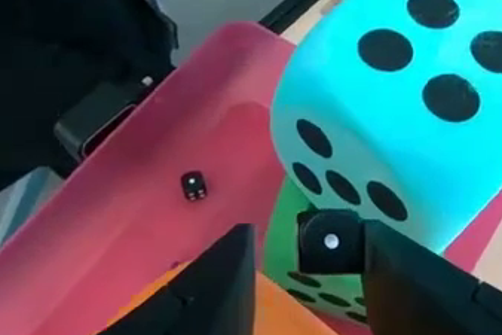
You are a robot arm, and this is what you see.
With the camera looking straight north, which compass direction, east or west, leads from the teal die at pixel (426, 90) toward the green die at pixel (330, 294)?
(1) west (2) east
1

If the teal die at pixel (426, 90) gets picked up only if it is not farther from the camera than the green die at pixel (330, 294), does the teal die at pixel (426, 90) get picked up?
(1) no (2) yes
2

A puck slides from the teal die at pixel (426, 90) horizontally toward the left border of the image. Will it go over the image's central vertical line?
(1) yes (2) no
1

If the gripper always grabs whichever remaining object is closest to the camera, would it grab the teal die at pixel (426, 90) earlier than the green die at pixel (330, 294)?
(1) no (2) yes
2

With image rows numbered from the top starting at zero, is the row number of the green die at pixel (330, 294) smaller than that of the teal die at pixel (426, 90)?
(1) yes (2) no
2

